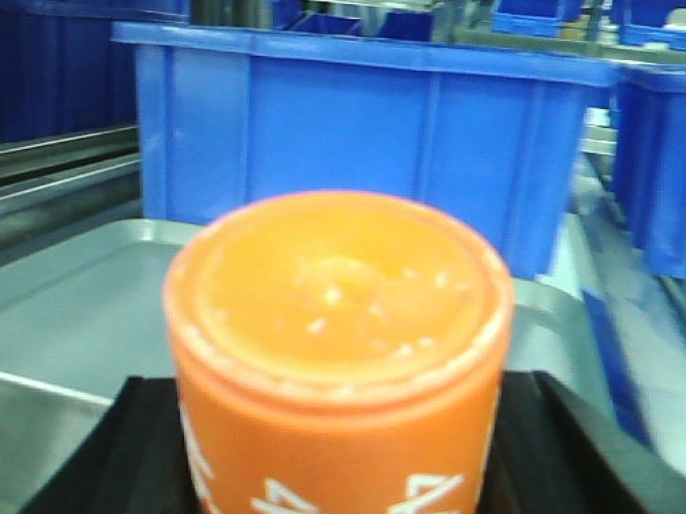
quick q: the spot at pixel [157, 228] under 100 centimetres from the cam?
Yes
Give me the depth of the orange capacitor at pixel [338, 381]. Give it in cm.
7.3 centimetres
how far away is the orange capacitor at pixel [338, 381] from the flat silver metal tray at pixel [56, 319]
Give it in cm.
36.1 centimetres
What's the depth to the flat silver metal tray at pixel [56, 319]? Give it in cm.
39.3 centimetres
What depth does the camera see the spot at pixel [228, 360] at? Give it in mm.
75 millimetres
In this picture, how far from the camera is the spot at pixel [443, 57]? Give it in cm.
43.0 centimetres
